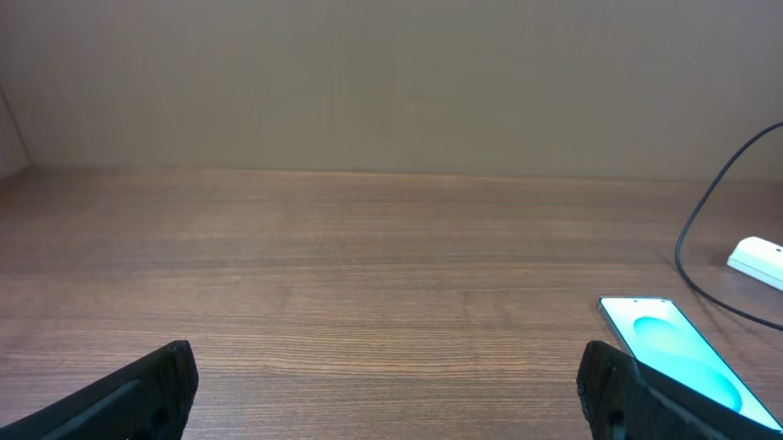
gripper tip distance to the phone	331 mm
